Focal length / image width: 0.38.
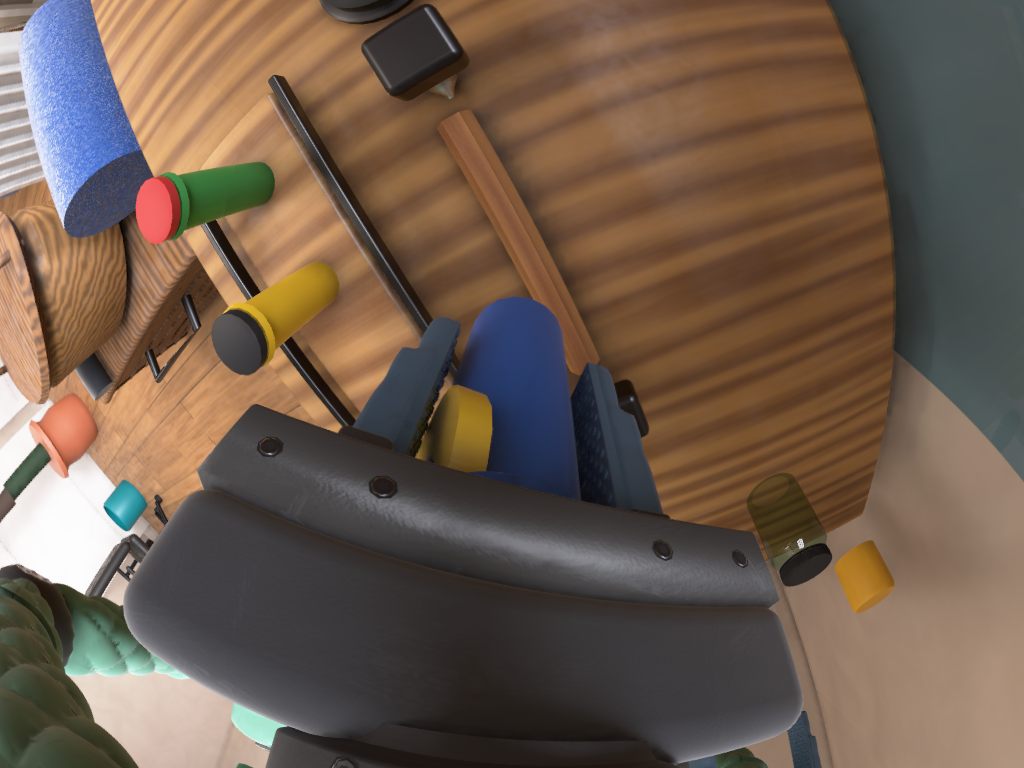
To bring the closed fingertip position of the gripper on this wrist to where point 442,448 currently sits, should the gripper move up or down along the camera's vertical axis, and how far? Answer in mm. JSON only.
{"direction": "down", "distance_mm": 23}

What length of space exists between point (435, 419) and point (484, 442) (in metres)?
0.03

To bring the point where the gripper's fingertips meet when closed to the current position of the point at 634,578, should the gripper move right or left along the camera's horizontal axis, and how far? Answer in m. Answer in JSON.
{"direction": "right", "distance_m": 0.018}

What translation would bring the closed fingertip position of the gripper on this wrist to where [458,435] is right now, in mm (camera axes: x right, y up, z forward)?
(-14, -19, -72)

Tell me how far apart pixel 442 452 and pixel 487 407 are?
0.049ft

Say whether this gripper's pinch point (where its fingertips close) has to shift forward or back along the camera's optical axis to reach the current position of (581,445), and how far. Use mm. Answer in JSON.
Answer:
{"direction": "back", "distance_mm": 25}

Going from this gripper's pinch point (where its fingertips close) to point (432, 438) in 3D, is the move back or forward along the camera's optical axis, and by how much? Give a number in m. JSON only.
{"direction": "back", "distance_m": 0.047}

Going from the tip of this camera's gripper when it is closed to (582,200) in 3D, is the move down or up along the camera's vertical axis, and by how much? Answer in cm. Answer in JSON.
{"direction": "up", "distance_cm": 15.2}

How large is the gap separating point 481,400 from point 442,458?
17 mm

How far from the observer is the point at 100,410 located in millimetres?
1779

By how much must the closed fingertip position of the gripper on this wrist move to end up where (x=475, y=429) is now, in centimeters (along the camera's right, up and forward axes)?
(-1.0, -1.8, -6.9)

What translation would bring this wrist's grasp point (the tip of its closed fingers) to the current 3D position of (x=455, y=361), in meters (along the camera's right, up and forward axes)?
(-0.054, 0.012, 0.203)

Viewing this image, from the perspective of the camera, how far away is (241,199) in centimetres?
24.0

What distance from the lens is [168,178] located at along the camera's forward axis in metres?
0.16

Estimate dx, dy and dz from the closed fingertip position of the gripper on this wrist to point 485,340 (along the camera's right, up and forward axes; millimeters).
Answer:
(-12, 7, -13)

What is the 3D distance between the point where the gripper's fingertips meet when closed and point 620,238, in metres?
0.23

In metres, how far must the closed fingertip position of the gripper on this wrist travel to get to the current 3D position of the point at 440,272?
0.23

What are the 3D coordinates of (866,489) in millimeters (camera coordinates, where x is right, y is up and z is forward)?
(658, -196, 490)

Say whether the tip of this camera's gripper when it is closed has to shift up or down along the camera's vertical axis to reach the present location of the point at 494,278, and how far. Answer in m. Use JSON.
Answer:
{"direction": "up", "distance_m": 0.090}

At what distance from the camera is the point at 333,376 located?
38.4 centimetres
